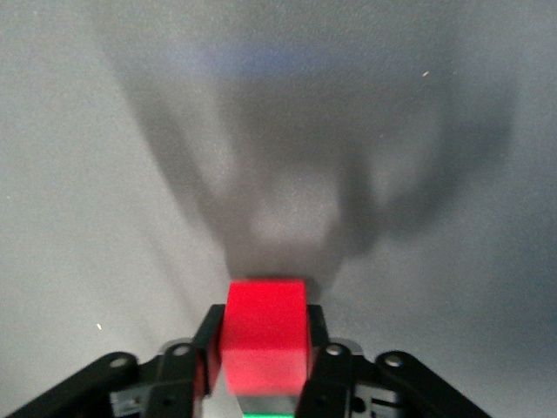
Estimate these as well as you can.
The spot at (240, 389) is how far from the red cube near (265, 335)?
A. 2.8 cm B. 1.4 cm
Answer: A. 2.8 cm
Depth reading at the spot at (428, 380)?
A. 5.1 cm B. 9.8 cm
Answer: B. 9.8 cm
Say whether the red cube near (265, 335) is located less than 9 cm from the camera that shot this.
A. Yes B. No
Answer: B. No
